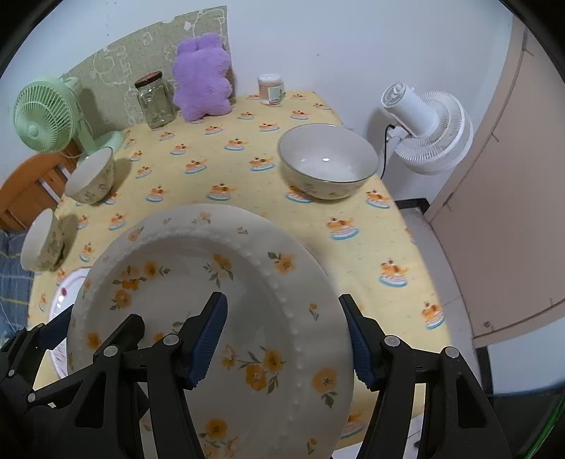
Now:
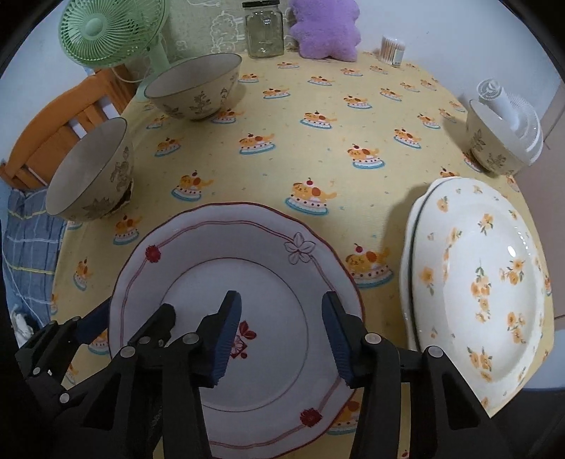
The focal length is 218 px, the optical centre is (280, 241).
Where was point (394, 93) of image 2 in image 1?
[241, 141]
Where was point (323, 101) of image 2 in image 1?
[170, 173]
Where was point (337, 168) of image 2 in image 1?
hidden
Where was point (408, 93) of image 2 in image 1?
[259, 136]
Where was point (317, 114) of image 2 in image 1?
[159, 188]
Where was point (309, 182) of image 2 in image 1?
hidden
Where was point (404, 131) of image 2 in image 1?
[222, 185]
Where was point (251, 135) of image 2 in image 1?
[118, 214]
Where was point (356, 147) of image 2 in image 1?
hidden
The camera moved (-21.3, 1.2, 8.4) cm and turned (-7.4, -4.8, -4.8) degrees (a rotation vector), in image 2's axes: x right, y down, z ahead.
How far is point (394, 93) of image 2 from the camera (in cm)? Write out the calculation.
Match in image 1: (241, 141)
Lens distortion: too large to triangulate
Depth ≈ 26.1 cm
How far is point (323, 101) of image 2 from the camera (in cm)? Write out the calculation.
Match in image 1: (170, 173)
Lens distortion: too large to triangulate
Depth ≈ 24.4 cm
